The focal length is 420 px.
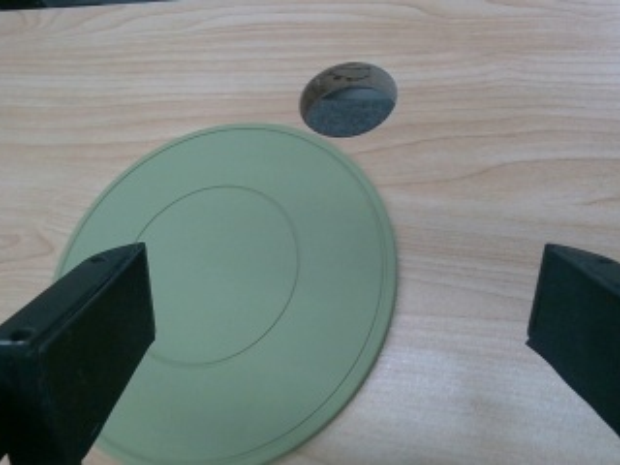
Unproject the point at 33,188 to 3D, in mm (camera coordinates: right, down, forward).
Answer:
(-157, -25, 235)

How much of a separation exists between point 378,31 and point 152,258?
17.0cm

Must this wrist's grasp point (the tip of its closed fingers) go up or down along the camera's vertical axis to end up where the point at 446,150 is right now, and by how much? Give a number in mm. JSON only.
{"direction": "up", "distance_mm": 43}

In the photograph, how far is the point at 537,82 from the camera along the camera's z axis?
19.6 cm

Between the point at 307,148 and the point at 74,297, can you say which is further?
the point at 307,148

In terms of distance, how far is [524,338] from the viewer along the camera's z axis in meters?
0.150

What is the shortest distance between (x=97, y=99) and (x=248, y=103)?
103mm

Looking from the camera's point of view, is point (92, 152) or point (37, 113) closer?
point (92, 152)

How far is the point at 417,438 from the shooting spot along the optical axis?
0.470ft

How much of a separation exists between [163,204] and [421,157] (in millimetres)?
126

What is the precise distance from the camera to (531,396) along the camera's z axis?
0.465 feet

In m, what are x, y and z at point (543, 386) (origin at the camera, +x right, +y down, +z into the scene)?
(0.079, 0.052, 0.142)

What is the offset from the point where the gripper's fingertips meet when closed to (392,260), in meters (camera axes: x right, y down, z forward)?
(0.026, 0.005, 0.056)

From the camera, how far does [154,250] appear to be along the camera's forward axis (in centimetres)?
19.9

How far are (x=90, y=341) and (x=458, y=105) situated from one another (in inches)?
7.30

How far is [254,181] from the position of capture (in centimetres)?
20.0

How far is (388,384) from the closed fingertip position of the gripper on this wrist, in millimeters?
66

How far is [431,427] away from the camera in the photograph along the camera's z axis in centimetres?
14.4

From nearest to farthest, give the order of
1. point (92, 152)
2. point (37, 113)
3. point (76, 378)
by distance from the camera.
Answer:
point (76, 378) < point (92, 152) < point (37, 113)

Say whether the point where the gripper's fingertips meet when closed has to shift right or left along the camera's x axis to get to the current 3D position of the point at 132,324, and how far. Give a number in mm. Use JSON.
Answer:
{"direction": "left", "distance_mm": 42}

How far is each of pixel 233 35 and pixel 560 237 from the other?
0.210 metres

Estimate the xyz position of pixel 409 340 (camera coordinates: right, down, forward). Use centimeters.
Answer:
(3.7, 4.0, 15.8)

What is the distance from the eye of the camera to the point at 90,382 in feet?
0.224

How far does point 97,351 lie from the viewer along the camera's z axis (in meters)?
0.070

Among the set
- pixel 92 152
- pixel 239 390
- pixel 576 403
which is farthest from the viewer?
pixel 92 152

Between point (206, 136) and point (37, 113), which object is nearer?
point (206, 136)

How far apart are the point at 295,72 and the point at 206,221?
0.098 m
